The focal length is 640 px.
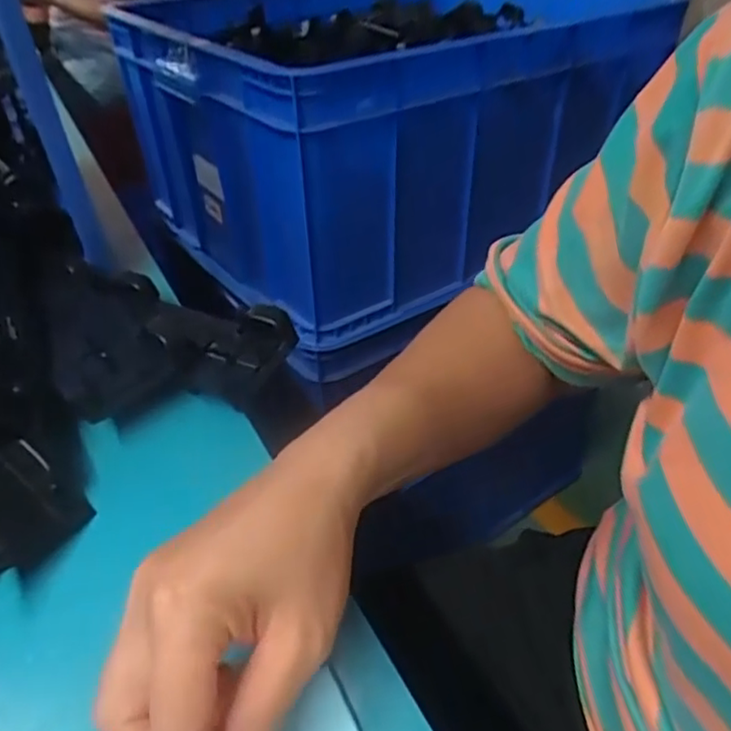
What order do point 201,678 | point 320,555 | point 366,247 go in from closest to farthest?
1. point 201,678
2. point 320,555
3. point 366,247

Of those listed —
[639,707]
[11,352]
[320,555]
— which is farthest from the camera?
[11,352]

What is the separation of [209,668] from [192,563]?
0.034m

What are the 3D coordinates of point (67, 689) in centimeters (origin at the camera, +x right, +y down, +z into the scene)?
(-13.2, 14.4, 28.9)

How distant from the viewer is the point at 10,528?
13.22 inches

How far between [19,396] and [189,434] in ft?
0.326

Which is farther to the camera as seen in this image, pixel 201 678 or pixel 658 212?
pixel 658 212

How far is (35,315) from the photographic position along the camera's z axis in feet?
1.400

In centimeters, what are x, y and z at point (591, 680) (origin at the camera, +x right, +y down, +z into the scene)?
(13.8, 19.2, 39.6)

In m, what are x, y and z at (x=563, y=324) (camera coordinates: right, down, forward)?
(0.099, -0.021, 0.322)

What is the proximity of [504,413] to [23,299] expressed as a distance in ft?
1.054

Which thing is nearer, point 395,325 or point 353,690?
point 353,690

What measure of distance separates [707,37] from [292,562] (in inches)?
10.22

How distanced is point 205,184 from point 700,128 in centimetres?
65.4

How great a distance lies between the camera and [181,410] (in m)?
0.415

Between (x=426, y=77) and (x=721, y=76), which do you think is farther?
(x=426, y=77)

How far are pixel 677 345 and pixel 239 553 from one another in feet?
0.661

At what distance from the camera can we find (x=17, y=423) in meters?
0.363

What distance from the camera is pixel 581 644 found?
413 mm

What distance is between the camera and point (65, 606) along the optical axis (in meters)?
0.321

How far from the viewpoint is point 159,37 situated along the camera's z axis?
0.678 m

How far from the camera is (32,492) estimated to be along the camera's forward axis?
35.1 cm

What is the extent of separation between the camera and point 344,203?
2.102 feet
